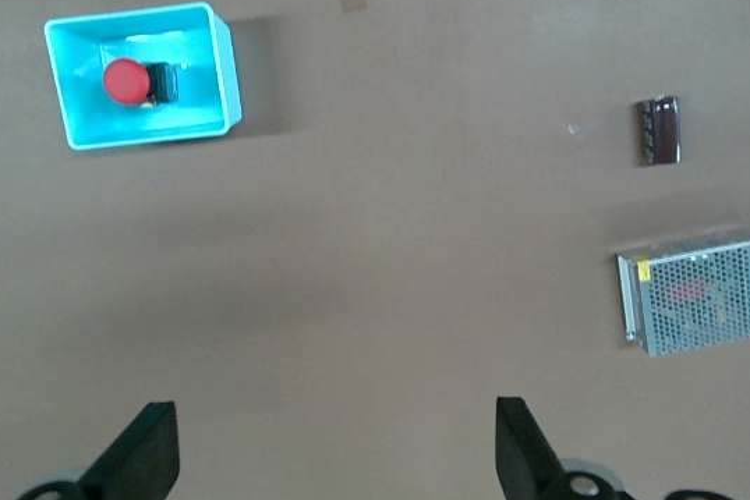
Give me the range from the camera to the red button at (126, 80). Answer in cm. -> 44.6
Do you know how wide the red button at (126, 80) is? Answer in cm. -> 3.7
